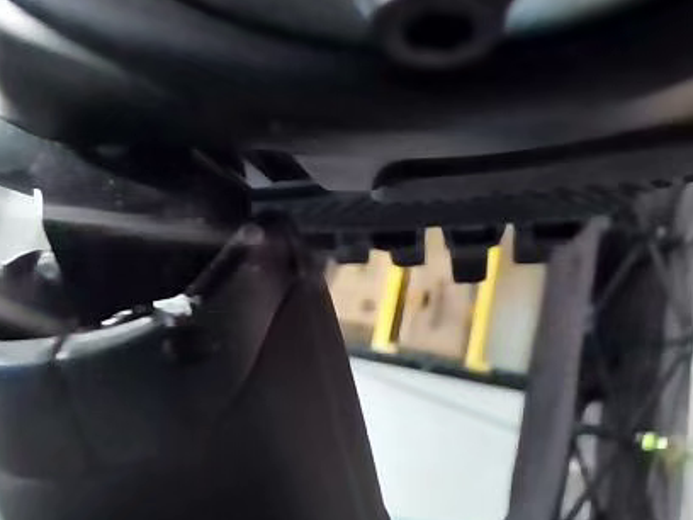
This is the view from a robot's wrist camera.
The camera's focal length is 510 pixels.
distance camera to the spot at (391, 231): 0.079 m
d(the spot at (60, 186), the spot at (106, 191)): 0.006 m
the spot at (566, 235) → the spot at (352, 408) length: 0.046 m
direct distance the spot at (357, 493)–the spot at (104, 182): 0.052 m
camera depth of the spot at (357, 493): 0.071 m
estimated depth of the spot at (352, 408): 0.074 m
